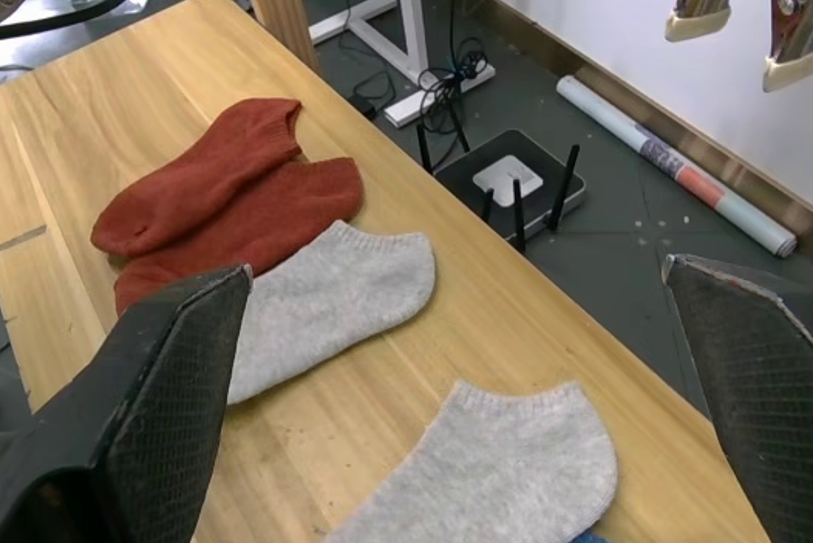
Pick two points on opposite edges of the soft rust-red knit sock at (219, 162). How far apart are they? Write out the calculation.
Physical size ≈ 18.4 cm
Opposite edges: (102, 248), (299, 104)
Size in the image = √((299 − 102)² + (248 − 104)²) = 244 px
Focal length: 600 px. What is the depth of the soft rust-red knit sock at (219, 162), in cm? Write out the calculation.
Depth = focal length × physical size / size in the image = 600 × 18.4 / 244 = 45.2 cm
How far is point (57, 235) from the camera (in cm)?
44.0
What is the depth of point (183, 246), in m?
0.407
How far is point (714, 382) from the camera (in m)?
0.090
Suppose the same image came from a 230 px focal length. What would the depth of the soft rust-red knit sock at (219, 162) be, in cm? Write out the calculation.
Depth = focal length × physical size / size in the image = 230 × 18.4 / 244 = 17.3 cm
